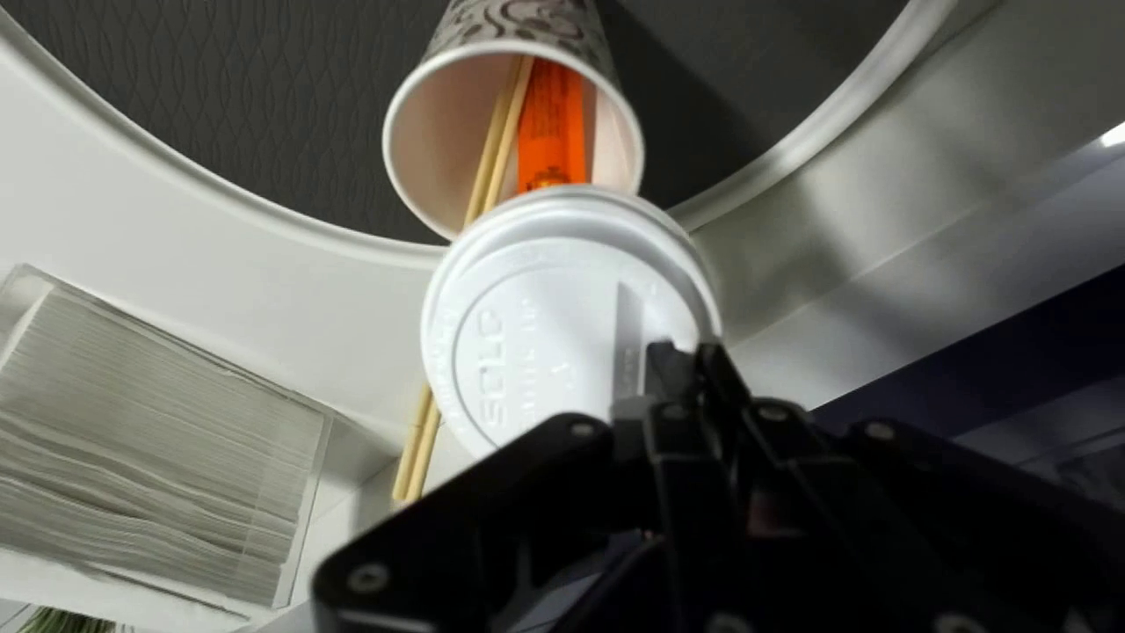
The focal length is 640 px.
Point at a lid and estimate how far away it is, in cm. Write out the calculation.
Position in the image: (568, 282)
Endpoints: (424, 361), (697, 255)
Apparent size = √((697 − 424)² + (361 − 255)²) = 293 px
True size ≈ 7.9 cm
Distance = focal length × true size / apparent size = 640 × 7.9 / 293 = 17.3 cm
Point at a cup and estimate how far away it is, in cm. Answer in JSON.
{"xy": [489, 32], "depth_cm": 19.4}
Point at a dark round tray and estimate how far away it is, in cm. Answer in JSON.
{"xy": [256, 80], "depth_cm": 31.5}
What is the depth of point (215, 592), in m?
0.477
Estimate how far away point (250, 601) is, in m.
0.492
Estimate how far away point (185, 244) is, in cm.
42.2
